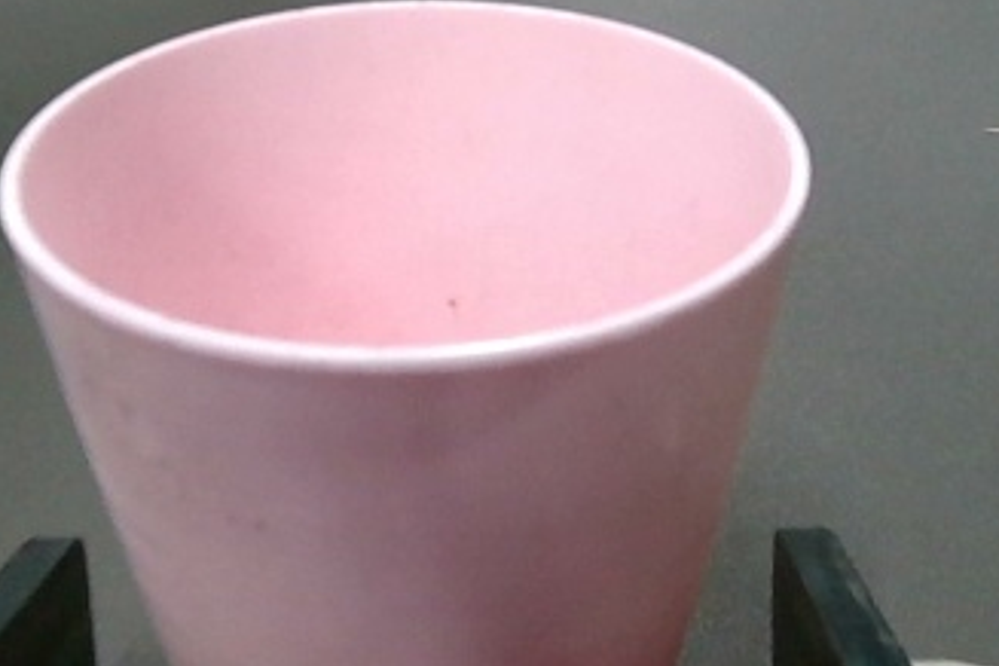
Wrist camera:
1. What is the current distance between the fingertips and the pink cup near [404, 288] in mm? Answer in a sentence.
The fingertips are 48 mm from the pink cup.
